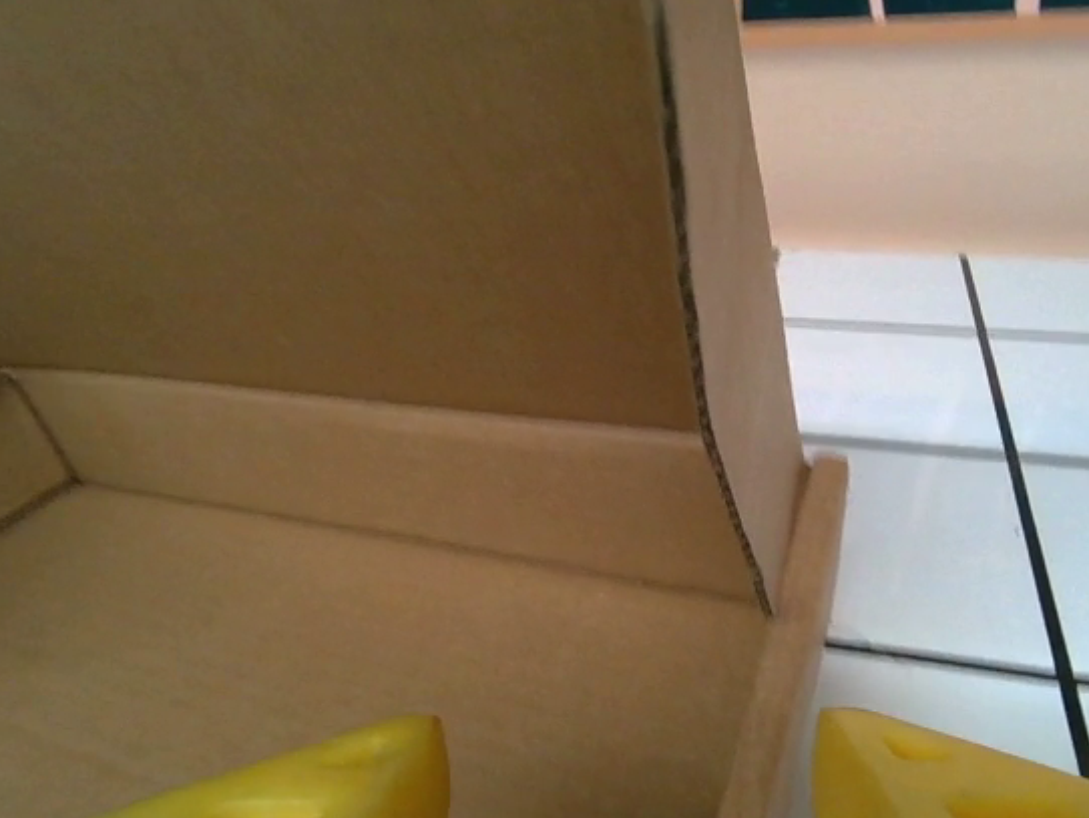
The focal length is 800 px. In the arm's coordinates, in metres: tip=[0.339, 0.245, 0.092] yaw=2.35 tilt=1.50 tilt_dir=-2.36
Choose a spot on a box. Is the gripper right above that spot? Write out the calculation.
Box: at (380, 392)
Spot straight below the gripper: below the image
Gap right in the image ≈ -0.062 m
Gap up in the image ≈ 0.123 m
Image right, in the arm's axes = (cos(yaw), sin(yaw)) = (cos(2.35), sin(2.35)) = (-0.703, 0.711)
Image up, in the arm's axes = (-sin(yaw), cos(yaw)) = (-0.711, -0.703)
Move = gap right × image right + gap up × image up = -0.062 × (-0.703, 0.711) + 0.123 × (-0.711, -0.703) = (-0.044, -0.131) m
Goal = tip + move = (0.339, 0.245) + (-0.044, -0.131) = (0.295, 0.114) m
Distance to move = √((-0.044)² + (-0.131)²) = 0.138 m
Lined up (within 0.02 m)? 0.138 ≥ 0.02, so no
